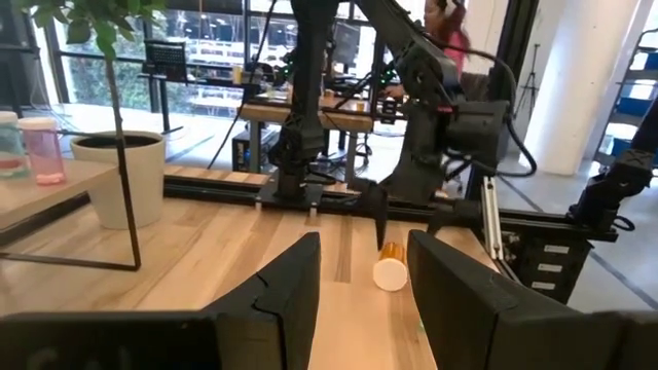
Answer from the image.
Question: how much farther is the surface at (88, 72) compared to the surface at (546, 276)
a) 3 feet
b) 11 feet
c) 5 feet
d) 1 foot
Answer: b)

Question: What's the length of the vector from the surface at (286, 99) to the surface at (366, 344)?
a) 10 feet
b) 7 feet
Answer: b)

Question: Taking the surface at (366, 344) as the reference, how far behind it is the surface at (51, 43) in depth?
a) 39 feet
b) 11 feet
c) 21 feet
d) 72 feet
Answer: b)

